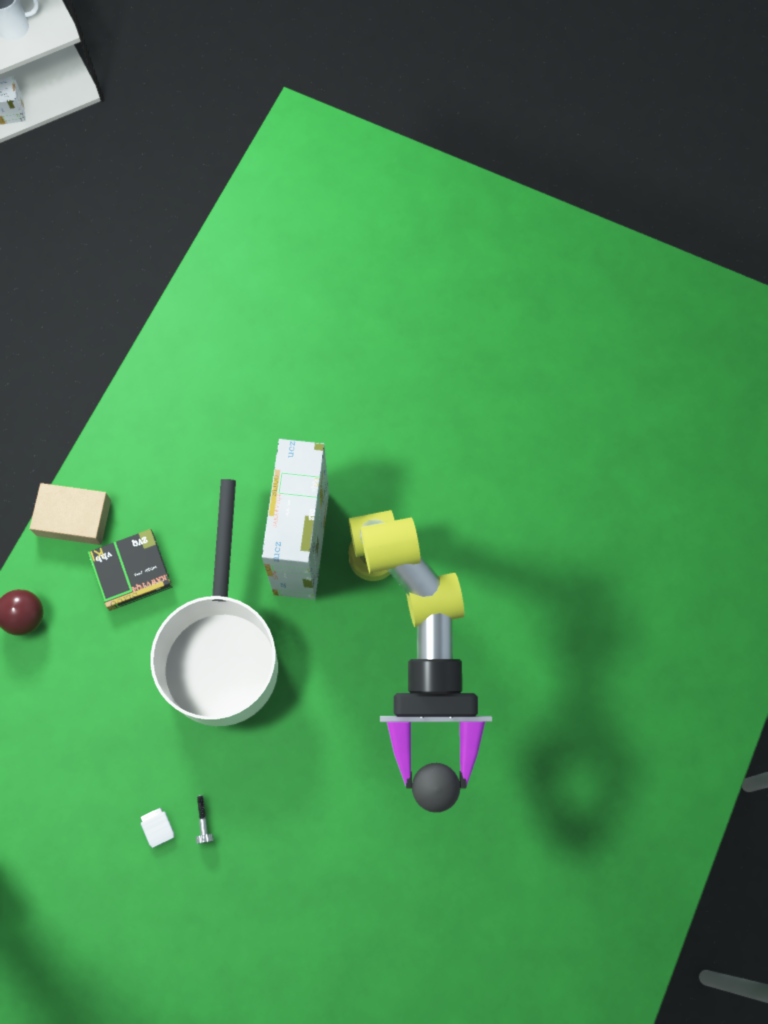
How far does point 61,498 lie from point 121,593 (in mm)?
170

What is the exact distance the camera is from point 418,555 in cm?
137.1

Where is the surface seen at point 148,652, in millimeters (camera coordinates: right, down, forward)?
(-342, 204, 1735)

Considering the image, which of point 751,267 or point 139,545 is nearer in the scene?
point 139,545

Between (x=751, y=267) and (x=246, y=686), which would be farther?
(x=751, y=267)

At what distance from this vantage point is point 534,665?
5.702 ft

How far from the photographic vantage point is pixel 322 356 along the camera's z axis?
188.1cm

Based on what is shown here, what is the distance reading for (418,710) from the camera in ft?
4.554

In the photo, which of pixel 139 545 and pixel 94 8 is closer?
pixel 139 545

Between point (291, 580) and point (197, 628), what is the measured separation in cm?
18.0

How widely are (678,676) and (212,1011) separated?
796 mm

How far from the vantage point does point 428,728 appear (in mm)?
1708

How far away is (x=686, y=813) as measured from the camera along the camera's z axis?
1.678 meters

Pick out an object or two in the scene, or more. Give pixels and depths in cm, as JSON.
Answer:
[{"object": "ball", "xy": [436, 787], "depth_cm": 136.9}]

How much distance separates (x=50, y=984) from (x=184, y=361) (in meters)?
0.921

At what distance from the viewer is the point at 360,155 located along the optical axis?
1992 millimetres

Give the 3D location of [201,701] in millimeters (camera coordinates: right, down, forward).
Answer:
(-261, 271, 1711)

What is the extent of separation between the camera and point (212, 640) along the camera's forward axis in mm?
1738
